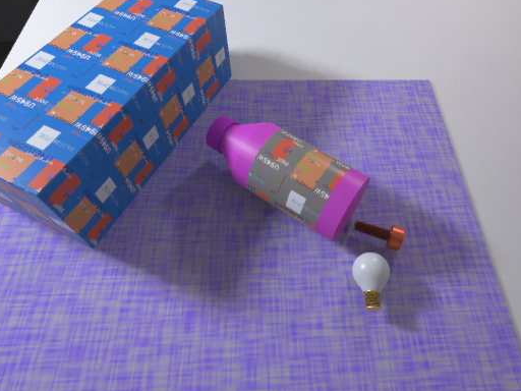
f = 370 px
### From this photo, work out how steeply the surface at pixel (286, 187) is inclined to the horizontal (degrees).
51 deg

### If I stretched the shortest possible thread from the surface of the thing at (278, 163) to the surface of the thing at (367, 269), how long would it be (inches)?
0.9 inches

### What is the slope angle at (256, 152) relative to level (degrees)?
27 deg

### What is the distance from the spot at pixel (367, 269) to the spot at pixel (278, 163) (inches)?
3.9 inches

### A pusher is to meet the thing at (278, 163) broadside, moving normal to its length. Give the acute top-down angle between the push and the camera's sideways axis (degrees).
50 deg

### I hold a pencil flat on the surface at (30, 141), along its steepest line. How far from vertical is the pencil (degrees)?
90 deg

